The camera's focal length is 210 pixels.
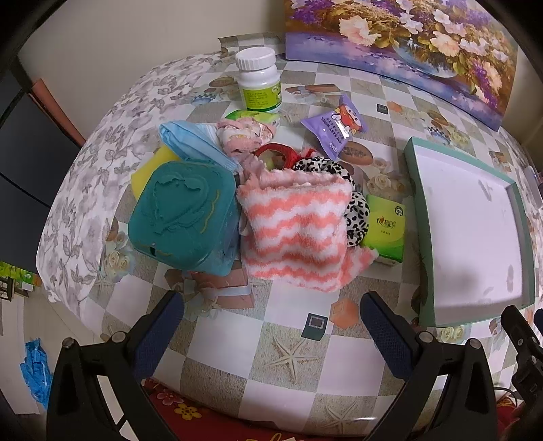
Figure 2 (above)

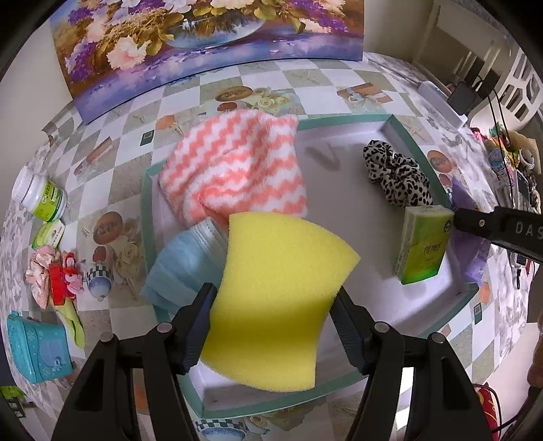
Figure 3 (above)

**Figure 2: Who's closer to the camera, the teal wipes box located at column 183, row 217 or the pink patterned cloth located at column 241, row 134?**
the teal wipes box

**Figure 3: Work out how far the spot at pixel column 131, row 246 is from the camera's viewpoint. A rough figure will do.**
approx. 7in

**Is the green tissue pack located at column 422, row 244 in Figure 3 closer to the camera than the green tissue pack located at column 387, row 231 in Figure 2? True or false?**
true

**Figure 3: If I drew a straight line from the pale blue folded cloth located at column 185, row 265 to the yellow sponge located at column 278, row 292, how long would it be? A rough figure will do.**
approx. 3in

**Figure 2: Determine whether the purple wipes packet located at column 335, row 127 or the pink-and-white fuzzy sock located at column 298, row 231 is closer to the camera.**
the pink-and-white fuzzy sock

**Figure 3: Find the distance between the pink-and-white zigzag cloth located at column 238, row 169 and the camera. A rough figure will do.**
approx. 7in

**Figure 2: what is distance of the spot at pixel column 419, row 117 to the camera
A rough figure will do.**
approx. 10in

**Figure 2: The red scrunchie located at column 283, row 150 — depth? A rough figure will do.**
approx. 8in

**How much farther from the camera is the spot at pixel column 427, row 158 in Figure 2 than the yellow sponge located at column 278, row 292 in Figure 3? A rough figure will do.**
5in

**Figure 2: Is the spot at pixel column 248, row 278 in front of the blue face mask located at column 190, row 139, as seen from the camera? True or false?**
false

